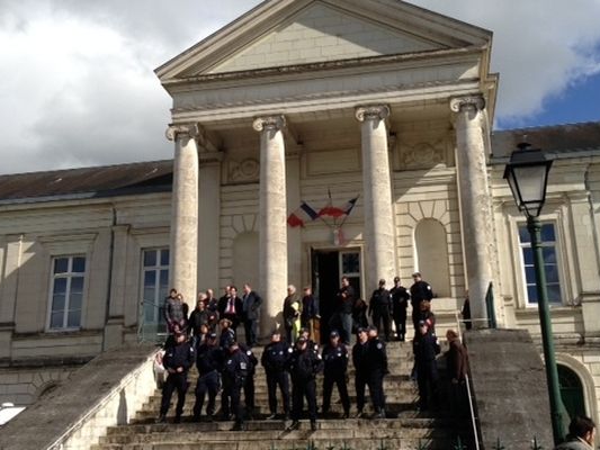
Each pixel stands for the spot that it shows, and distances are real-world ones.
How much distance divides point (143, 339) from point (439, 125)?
970 cm

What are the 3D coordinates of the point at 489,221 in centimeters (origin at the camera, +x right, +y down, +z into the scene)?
(449, -9, 1752)

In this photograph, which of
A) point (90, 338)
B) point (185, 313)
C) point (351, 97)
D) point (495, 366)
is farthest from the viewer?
point (90, 338)

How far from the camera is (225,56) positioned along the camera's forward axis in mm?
20020

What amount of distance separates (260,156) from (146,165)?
10.1 m

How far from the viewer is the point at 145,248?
902 inches

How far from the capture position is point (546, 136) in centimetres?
2428

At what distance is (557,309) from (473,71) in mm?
6655

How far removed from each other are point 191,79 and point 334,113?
13.0 feet

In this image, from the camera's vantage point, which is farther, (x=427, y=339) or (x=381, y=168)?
(x=381, y=168)

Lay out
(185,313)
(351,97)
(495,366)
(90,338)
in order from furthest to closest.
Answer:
(90,338) > (351,97) > (185,313) > (495,366)

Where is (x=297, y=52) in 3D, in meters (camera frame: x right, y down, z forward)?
(-0.06, -4.62, 19.70)

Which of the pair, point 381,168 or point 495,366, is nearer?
point 495,366

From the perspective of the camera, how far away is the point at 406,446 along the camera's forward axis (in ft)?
32.8

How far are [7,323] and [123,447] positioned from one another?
13812mm

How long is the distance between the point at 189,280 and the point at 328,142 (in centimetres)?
585

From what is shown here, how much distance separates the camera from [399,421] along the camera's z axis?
34.9ft

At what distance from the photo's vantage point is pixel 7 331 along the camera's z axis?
23.0m

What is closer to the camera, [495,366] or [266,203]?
[495,366]

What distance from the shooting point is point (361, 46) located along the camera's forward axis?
19215 millimetres

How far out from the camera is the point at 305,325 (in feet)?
52.8

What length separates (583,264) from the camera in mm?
19779

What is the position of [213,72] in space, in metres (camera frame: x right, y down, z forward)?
(-2.34, -4.12, 19.94)
